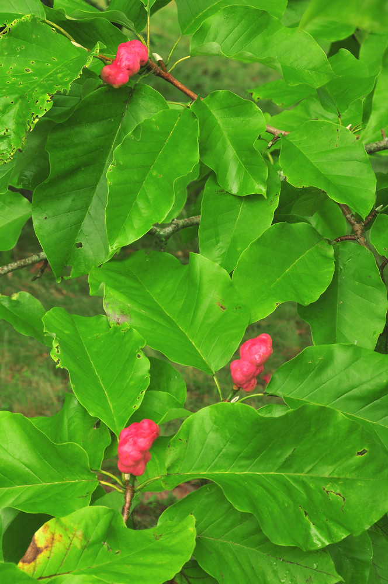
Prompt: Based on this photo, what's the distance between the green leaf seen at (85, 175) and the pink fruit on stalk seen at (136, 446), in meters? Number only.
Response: 0.243

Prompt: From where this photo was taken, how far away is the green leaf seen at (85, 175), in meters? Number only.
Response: 0.635

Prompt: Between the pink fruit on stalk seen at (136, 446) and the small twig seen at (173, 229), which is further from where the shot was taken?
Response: small twig

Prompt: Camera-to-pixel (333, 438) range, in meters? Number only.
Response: 0.528

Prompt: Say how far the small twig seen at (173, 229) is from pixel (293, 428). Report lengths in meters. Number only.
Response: 0.381

